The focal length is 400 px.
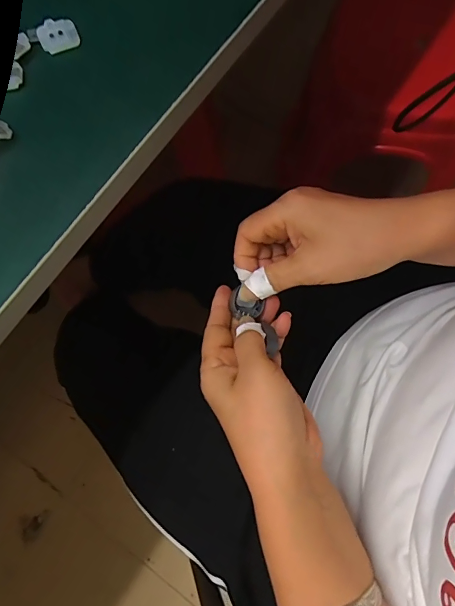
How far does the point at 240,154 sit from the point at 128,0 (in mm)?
713

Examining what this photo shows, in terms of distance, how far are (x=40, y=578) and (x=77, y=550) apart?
0.087 m

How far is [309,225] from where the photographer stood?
26.4 centimetres

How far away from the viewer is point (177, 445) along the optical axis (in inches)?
17.65

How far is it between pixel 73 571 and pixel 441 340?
0.907 m

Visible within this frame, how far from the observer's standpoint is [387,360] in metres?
0.313

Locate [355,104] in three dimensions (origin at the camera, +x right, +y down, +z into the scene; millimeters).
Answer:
(260, -402, 810)

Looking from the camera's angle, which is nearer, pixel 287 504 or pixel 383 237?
pixel 287 504

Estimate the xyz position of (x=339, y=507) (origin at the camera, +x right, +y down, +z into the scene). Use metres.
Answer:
(0.070, 0.128, 0.249)

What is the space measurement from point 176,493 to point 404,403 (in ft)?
0.861

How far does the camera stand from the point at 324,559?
0.730 feet

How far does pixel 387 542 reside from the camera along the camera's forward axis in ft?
0.829

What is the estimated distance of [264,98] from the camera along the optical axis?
103.5 cm

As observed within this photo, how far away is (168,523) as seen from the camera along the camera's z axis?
0.407 m

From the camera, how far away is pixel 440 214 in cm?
25.3

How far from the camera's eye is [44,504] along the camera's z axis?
873mm

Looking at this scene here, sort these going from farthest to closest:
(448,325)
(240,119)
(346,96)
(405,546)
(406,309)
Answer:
(240,119), (346,96), (406,309), (448,325), (405,546)

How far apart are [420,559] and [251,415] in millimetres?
122

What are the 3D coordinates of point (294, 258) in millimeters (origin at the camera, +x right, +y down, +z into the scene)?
(46, -31, 276)

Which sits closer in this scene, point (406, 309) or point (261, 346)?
point (261, 346)

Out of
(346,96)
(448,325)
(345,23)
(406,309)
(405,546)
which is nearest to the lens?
(405,546)

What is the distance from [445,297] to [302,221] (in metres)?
0.164
